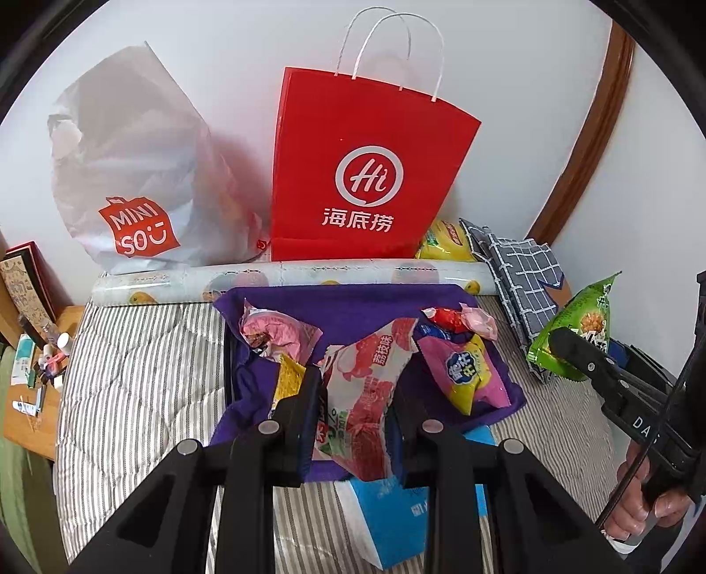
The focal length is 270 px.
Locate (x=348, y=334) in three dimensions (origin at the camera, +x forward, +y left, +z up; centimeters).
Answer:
(33.4, 0.0, -3.4)

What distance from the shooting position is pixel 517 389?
0.986 ft

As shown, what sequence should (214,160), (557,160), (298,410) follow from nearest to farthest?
1. (298,410)
2. (214,160)
3. (557,160)

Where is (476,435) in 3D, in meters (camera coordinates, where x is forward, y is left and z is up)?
(0.224, -0.125, -0.126)

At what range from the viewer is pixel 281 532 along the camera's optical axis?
0.585ft

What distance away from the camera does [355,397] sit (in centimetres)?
9.5

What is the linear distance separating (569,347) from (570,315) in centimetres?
2.5

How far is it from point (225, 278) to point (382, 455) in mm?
275

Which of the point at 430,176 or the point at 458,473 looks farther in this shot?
the point at 430,176

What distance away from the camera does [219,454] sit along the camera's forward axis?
0.07m

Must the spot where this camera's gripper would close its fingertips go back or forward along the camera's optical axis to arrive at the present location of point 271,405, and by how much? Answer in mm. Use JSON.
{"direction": "forward", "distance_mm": 123}

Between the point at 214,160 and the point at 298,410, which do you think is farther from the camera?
the point at 214,160

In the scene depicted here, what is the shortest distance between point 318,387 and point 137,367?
0.27 meters

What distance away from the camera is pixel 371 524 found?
0.513 feet

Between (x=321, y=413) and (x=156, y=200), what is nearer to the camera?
(x=321, y=413)

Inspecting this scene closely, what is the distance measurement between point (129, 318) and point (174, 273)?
0.09 m

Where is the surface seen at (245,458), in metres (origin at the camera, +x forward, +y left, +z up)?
(0.059, 0.027, -0.039)

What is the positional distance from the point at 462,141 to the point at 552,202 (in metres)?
0.49

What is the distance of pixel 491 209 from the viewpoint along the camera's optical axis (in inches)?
21.44

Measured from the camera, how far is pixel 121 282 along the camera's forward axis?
0.834 ft

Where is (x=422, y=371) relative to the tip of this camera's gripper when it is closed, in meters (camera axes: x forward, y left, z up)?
(0.192, -0.091, -0.045)

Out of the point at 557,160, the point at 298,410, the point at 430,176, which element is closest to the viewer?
the point at 298,410

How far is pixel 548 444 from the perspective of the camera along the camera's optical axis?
0.28m

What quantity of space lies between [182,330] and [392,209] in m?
0.31

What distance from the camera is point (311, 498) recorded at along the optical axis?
207mm

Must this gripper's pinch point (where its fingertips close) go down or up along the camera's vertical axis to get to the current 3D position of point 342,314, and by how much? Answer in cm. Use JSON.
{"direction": "up", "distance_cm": 2.6}

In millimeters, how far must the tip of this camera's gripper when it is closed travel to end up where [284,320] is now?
151
